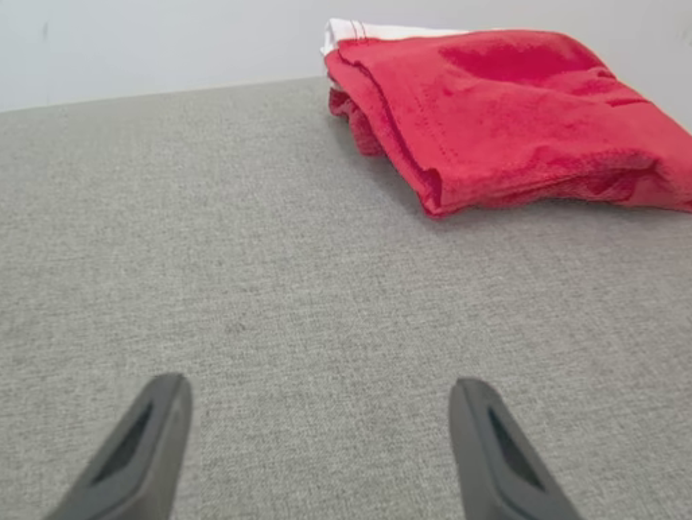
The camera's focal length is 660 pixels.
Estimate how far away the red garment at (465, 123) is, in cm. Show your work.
True span ≈ 14.8 cm
Edges: (350, 125), (672, 120)
Span in pixels = sqrt((672 - 350)^2 + (125 - 120)^2) = 322 px
Distance from the camera = focal length * true span / span in pixels = 660 * 14.8 / 322 = 30.3 cm
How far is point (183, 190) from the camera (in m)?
0.304
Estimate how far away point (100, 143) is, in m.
0.353
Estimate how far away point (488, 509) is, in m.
0.086
